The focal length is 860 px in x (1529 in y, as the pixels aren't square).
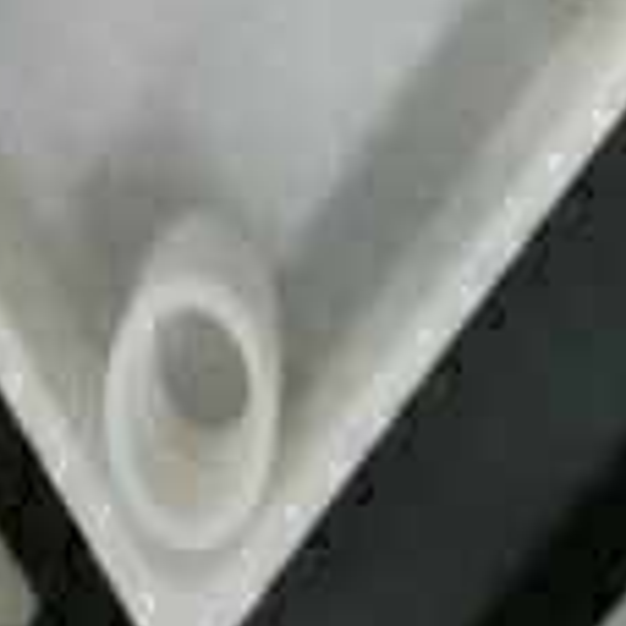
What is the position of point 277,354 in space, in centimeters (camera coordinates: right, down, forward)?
(-0.7, 0.5, 18.4)

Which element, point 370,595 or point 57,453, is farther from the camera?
point 370,595

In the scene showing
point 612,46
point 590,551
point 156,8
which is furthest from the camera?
point 590,551

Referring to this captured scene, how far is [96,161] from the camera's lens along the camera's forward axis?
192mm

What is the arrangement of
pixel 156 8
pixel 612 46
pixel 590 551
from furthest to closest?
pixel 590 551 > pixel 156 8 > pixel 612 46

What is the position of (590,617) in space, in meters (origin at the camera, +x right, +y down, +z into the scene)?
(0.068, 0.042, 0.211)

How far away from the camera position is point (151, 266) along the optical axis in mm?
186

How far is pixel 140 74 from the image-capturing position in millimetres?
187

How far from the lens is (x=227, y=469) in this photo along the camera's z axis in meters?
0.189

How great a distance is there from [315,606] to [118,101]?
81mm

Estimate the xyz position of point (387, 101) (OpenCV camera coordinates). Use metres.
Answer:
(0.016, -0.026, 0.187)

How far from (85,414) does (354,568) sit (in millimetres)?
66

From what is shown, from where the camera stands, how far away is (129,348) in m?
0.177

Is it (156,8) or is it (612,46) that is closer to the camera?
(612,46)

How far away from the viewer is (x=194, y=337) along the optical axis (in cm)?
19.9

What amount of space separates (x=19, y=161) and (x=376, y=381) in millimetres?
82

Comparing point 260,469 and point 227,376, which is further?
point 227,376

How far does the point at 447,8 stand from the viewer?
183 millimetres

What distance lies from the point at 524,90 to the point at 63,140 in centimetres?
10.0

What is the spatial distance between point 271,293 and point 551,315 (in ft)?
0.210

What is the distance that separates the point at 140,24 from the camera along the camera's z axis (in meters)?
0.185

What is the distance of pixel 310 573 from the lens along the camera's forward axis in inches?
8.28

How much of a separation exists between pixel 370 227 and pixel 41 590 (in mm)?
92
